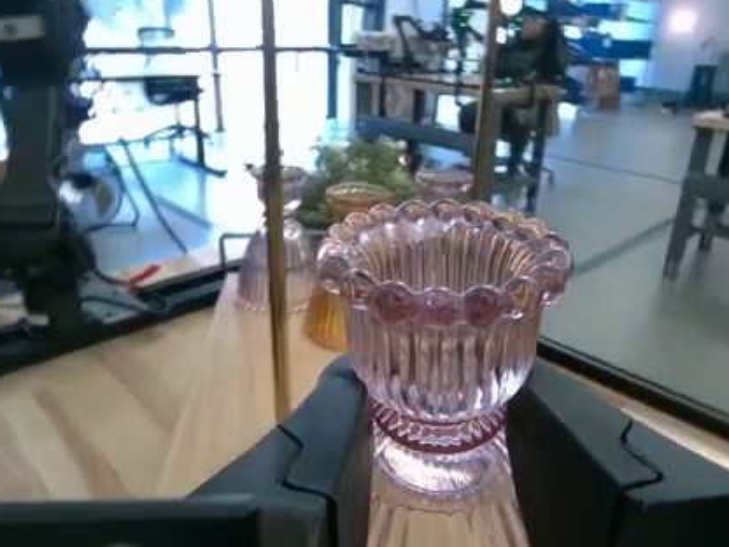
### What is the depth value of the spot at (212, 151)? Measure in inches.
Approximately 189.4 inches

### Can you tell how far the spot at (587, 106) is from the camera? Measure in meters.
Approximately 4.836 meters

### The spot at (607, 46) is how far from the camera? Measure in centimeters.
Approximately 462.7 centimeters

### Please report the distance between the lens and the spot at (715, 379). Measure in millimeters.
Approximately 2089 millimeters

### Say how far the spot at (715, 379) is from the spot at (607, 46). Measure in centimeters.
Approximately 347.3 centimeters

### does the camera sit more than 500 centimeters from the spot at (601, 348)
Nope

